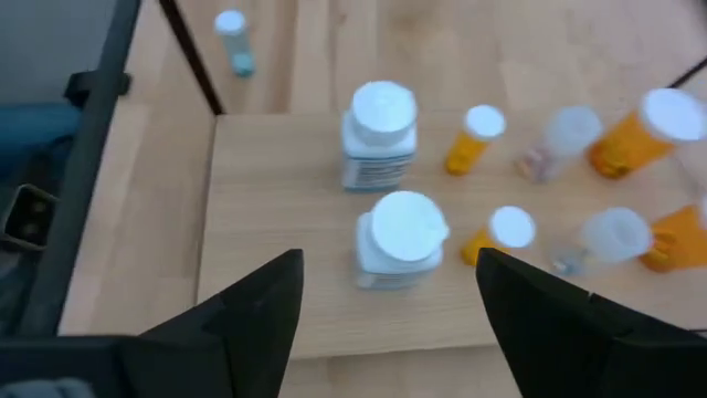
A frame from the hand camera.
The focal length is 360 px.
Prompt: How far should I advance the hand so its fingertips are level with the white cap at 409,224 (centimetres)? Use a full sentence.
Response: The remaining forward travel before the fingers are even with the white cap at 409,224 is 7.4 cm.

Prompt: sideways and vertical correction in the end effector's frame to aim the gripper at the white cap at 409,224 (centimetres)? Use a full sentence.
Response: To center the white cap at 409,224 on the tool axis, the gripper moves 1.7 cm to the right and 2.1 cm down.

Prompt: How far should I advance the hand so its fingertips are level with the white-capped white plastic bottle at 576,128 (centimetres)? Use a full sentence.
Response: The remaining forward travel before the fingers are even with the white-capped white plastic bottle at 576,128 is 15.3 cm.

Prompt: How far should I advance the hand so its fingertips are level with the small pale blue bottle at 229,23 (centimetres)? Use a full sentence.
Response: The remaining forward travel before the fingers are even with the small pale blue bottle at 229,23 is 27.1 cm.

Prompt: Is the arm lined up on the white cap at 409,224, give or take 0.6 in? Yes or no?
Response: No

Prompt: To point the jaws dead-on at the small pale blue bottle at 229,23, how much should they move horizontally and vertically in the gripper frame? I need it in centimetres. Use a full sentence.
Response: In the gripper frame, pointing the fingers straight at the small pale blue bottle at 229,23 calls for a shift of 12.9 cm to the left and 9.4 cm up.

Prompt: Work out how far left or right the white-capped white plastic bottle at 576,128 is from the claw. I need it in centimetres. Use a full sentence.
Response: The arm's lateral step to align the jaws with the white-capped white plastic bottle at 576,128 is 14.2 cm to the right.

